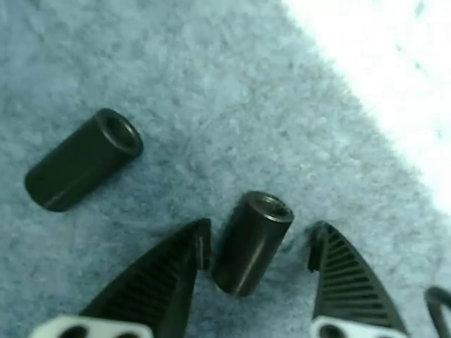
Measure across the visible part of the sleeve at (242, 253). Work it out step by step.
Actual span ≈ 3.7 cm
Edge pixels: (223, 290), (274, 196)
Apparent span = √((274 − 223)² + (290 − 196)²) = 107 px
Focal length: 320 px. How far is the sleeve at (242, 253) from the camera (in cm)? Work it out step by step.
Distance from the camera = focal length × actual span ÷ apparent span = 320 × 3.7 ÷ 107 = 11.1 cm
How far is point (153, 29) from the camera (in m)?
0.09
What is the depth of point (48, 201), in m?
0.10
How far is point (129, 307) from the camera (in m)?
0.08
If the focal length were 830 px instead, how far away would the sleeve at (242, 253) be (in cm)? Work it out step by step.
Distance from the camera = focal length × actual span ÷ apparent span = 830 × 3.7 ÷ 107 = 28.7 cm
